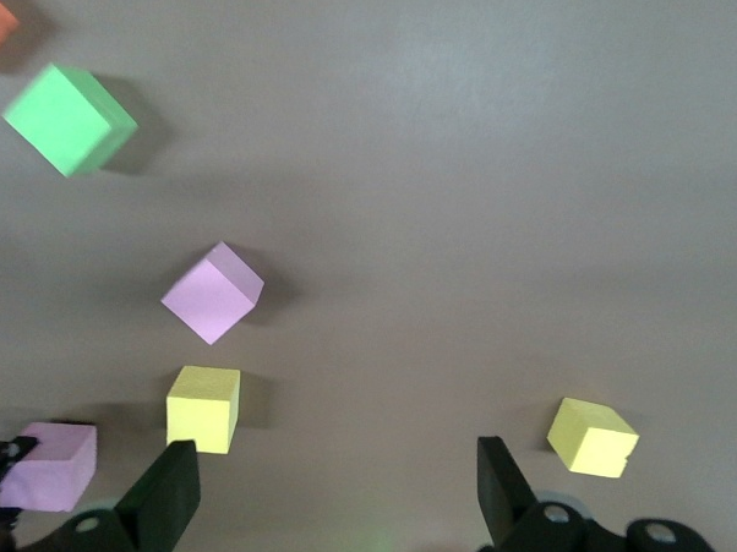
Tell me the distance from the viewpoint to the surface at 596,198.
Maybe 484 millimetres.
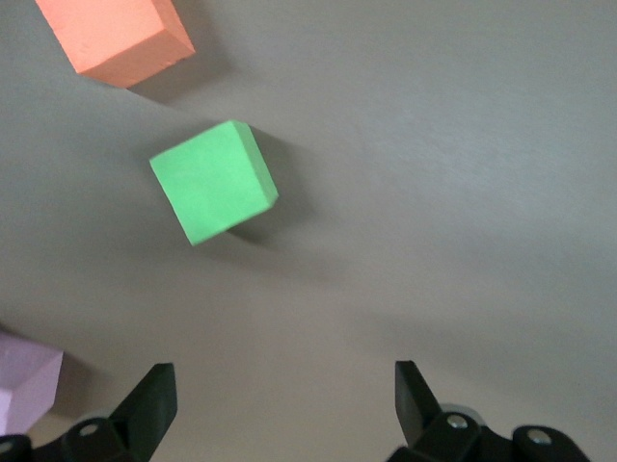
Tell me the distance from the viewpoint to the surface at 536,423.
Maybe 336 millimetres.
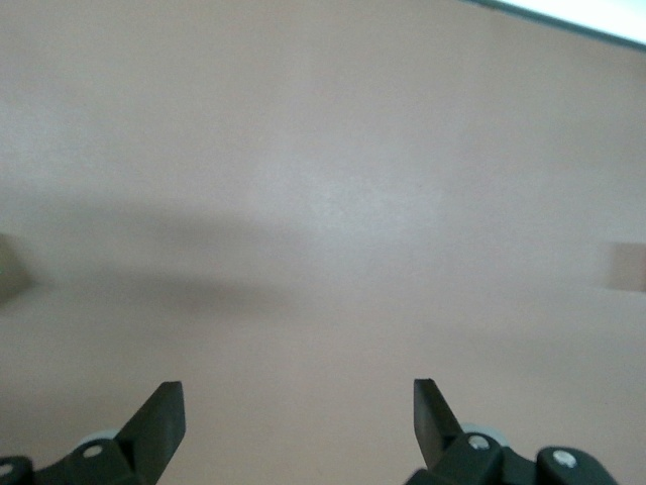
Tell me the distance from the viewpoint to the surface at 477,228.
Maybe 463 millimetres.
